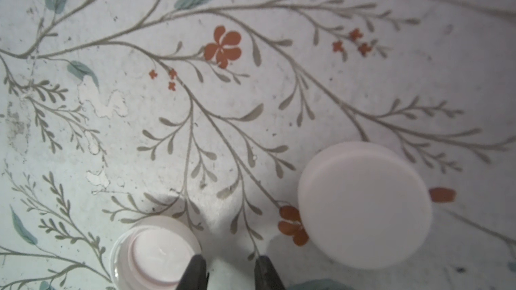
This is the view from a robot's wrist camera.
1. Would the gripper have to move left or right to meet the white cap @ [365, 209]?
right
